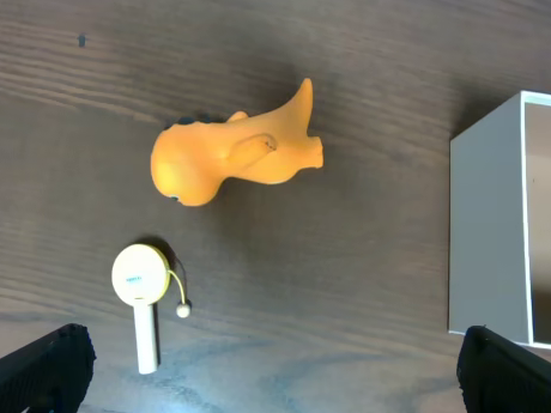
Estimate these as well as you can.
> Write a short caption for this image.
Toys and a box on a wooden surface
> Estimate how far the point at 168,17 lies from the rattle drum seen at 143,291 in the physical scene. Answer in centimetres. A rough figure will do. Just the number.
27
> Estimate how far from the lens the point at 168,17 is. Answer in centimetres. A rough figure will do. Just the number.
39
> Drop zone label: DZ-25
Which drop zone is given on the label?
DZ-25
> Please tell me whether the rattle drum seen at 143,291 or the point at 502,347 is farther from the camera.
rattle drum seen at 143,291
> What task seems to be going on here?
Possibly putting toys into a box
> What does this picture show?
A view from above of a dark wood-grain surface with an orange animal-shaped toy, a small rattle drum with a white handle, part of a grey and white box, and two black gripper fingers at the bottom corners.
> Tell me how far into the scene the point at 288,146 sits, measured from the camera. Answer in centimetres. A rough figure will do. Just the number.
31
